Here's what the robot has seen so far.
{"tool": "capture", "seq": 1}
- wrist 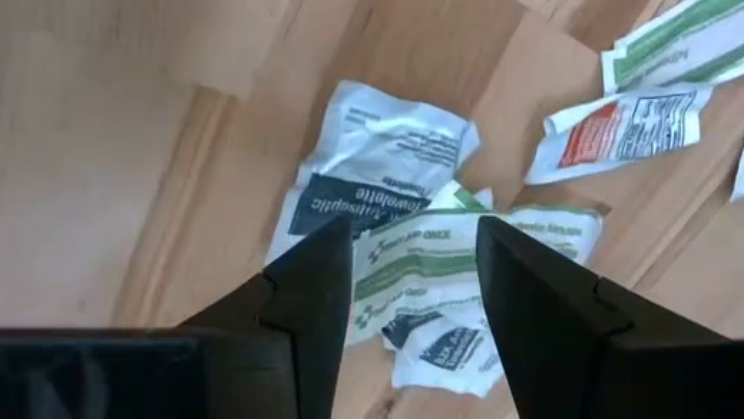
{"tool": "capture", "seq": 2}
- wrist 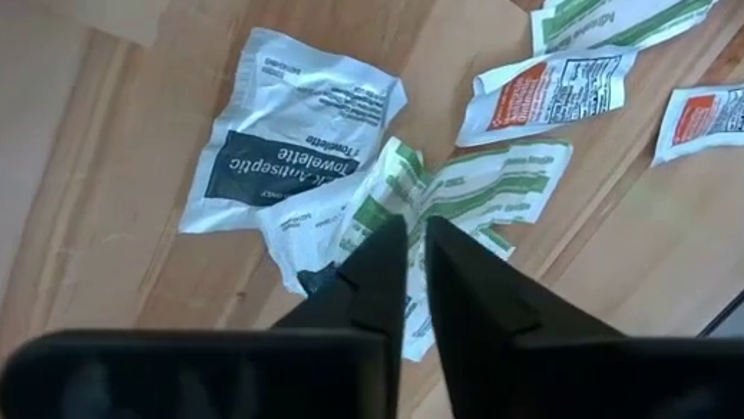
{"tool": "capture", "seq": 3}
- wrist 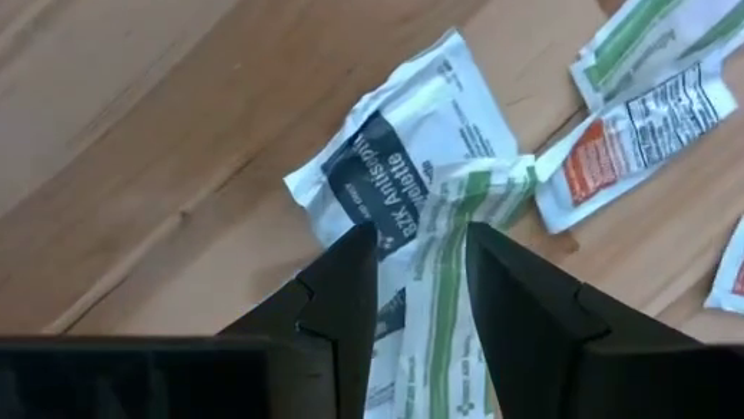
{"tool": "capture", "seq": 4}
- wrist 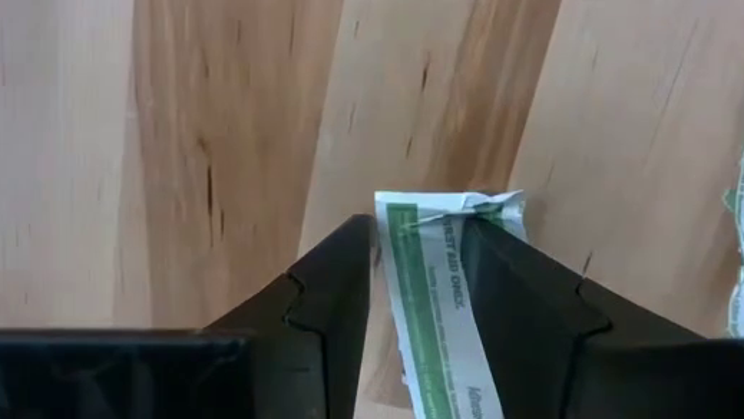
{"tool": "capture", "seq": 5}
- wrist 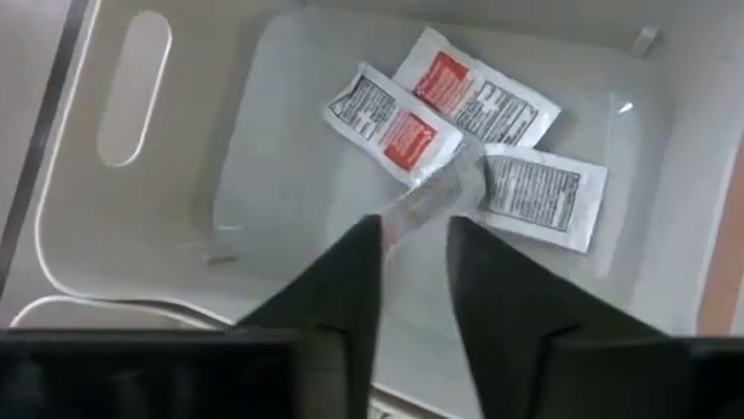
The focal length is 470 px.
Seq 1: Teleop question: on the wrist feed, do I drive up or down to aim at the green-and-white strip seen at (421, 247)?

down

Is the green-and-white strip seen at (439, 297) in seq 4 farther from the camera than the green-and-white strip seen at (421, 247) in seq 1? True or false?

false

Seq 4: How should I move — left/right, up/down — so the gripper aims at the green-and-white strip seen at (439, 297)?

right 3 mm, then down 6 mm

